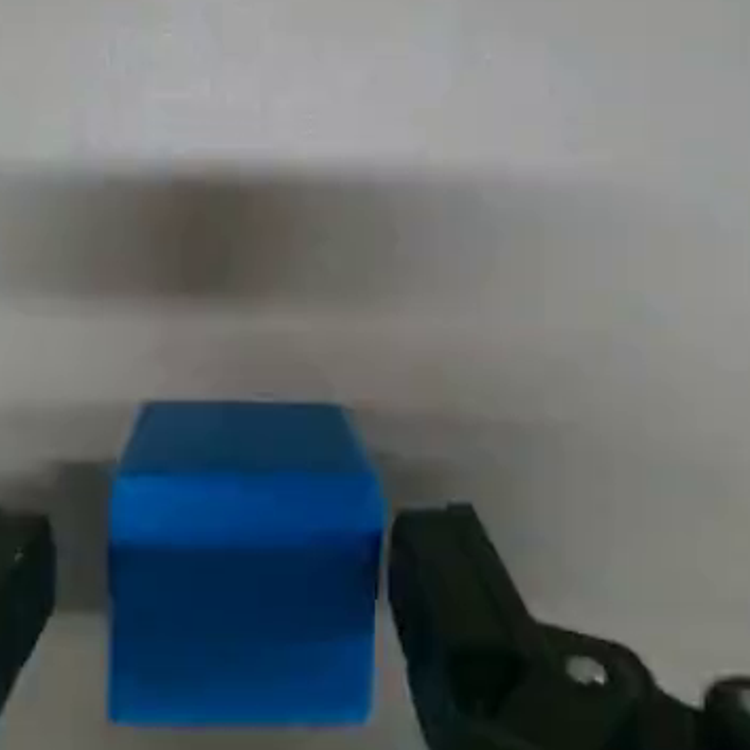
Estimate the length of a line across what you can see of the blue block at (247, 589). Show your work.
Actual size ≈ 6.4 cm
Edge pixels: (247, 403), (247, 723)
Apparent size = 723 − 403 = 320 px
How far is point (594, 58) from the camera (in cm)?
18.7
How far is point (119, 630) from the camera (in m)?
0.14
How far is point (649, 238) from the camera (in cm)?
19.2
